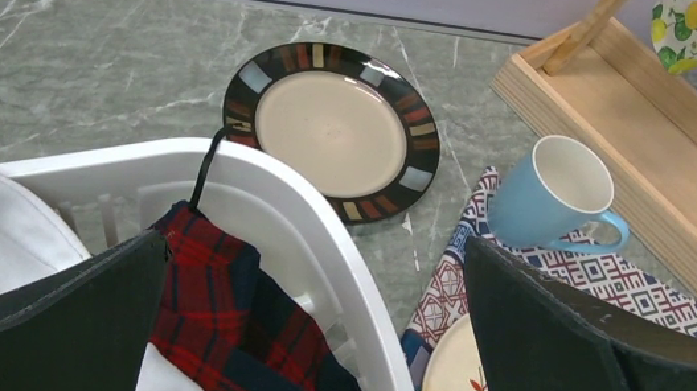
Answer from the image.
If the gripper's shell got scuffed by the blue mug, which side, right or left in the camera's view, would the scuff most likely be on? Right
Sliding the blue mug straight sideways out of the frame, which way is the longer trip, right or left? Left
